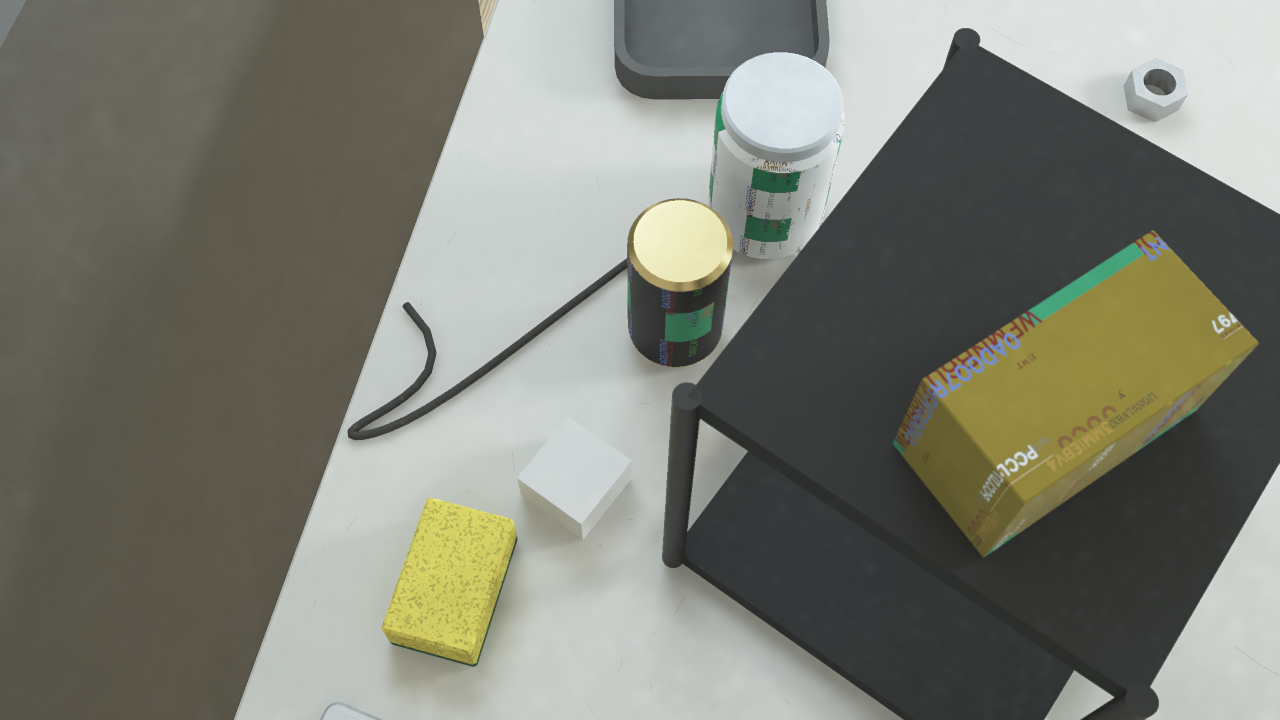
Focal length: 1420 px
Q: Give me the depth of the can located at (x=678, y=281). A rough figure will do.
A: 867 mm or so.
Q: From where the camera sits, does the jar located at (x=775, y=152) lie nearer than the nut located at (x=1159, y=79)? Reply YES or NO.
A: YES
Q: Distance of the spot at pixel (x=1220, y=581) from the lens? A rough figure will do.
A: 915 mm from the camera.
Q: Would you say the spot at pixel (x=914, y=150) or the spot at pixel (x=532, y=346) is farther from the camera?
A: Probably the spot at pixel (x=532, y=346).
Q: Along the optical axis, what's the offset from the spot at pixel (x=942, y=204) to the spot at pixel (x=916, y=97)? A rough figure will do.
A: It's 348 mm farther away.
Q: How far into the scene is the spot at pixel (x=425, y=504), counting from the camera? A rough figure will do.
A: Somewhere near 897 mm.
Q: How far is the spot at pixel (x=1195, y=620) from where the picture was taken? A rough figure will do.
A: Estimated at 904 mm.
